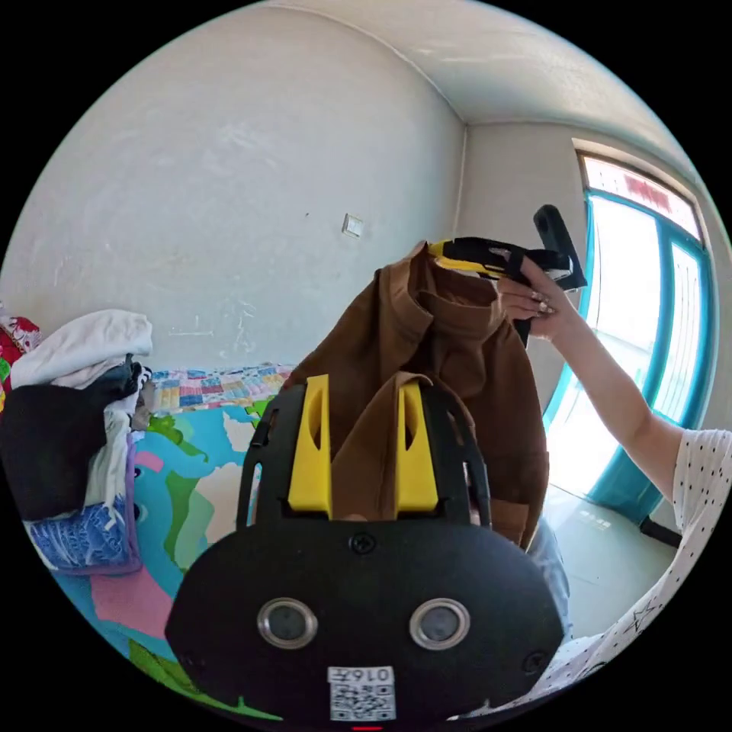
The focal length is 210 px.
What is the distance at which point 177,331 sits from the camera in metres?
0.584

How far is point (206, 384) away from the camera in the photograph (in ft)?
2.054

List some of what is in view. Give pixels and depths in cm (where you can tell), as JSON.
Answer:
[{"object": "window", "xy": [648, 343]}, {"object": "brown t-shirt", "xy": [450, 365]}, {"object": "play mat", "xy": [191, 473], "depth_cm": 29.3}]

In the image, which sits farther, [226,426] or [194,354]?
[194,354]

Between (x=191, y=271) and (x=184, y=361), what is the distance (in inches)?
13.26

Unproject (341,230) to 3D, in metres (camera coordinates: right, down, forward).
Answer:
(-0.123, -0.665, 0.879)

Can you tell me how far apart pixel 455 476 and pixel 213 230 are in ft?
2.987

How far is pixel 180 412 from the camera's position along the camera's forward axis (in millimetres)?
442

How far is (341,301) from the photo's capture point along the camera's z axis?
3.402 feet

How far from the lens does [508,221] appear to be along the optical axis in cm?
112.6

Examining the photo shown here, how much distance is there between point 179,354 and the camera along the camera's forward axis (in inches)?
24.35

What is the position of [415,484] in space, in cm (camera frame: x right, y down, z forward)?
(1.6, 3.7, 6.5)

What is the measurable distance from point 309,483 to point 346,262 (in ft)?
3.510

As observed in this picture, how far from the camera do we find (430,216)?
1209 mm

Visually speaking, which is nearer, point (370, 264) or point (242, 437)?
point (242, 437)

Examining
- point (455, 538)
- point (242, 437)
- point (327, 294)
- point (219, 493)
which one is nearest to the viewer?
point (455, 538)

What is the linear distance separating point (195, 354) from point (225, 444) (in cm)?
49.5

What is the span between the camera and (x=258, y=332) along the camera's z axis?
0.810 m
